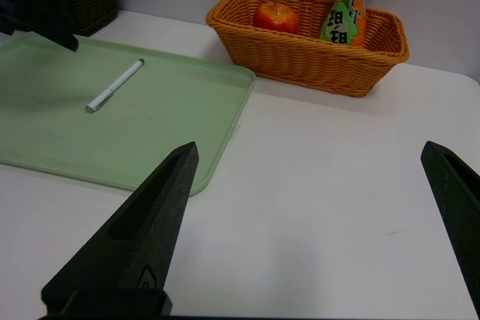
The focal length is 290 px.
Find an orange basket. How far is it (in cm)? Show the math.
Location: (300, 60)
Edge pixels: (206, 18), (403, 61)
Span in pixels = √((403 − 206)² + (61 − 18)²) = 202 px
True span ≈ 27.5 cm
Distance from the camera = focal length × true span / span in pixels = 290 × 27.5 / 202 = 39.5 cm
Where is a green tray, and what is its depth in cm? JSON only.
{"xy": [176, 106], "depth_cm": 39.2}
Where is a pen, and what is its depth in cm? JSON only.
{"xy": [92, 107], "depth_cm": 35.8}
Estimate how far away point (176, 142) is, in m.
0.343
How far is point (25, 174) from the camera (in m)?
0.287
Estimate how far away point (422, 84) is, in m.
0.531
